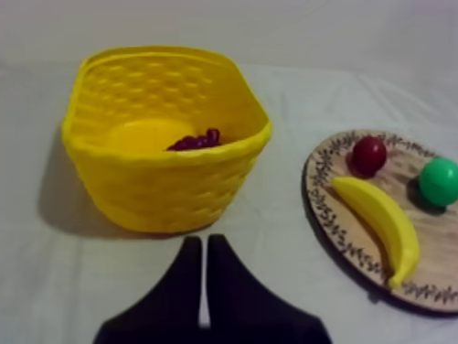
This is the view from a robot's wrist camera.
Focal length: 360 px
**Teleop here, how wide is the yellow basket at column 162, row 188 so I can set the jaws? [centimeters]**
Roughly 17.6 centimeters.

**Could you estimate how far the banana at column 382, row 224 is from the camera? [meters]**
It's about 0.353 meters away.

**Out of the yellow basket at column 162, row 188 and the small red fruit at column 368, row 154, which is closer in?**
The yellow basket, it seems.

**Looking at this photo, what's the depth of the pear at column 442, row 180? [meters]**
Approximately 0.375 meters.

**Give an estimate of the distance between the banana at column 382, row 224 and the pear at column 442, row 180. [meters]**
They're about 0.121 meters apart.

